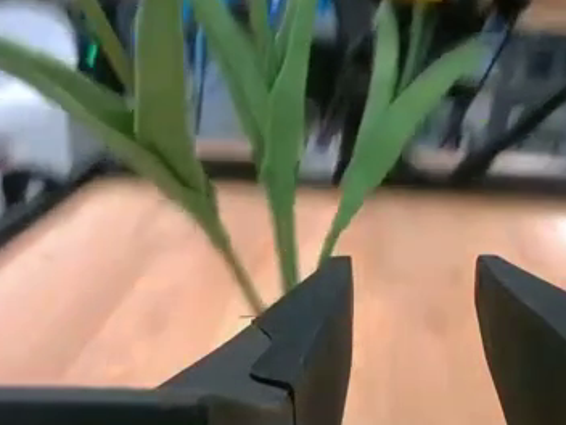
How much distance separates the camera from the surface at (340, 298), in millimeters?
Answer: 87 mm
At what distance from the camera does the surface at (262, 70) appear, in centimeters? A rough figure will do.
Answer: 22 cm
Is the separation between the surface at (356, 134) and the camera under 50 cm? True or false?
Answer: False
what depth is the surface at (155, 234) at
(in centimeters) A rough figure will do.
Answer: 60 cm
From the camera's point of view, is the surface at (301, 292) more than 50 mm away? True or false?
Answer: True
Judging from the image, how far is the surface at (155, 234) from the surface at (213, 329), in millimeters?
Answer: 190 mm
